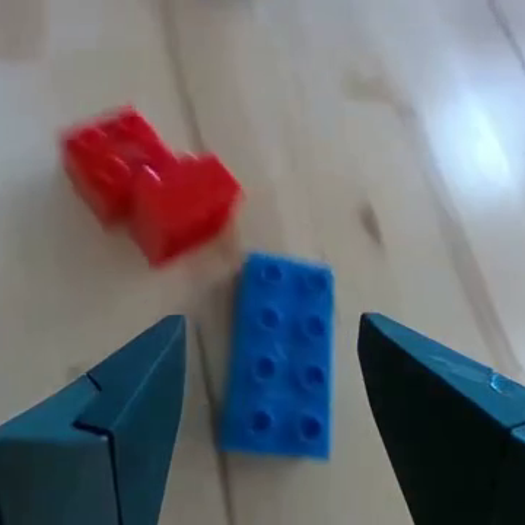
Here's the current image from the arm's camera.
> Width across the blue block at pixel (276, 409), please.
I'd estimate 3.2 cm.
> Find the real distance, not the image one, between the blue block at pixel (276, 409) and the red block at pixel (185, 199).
~7.2 cm
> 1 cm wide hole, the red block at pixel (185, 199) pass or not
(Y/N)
N
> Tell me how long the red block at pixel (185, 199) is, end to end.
I'd guess 4.1 cm.
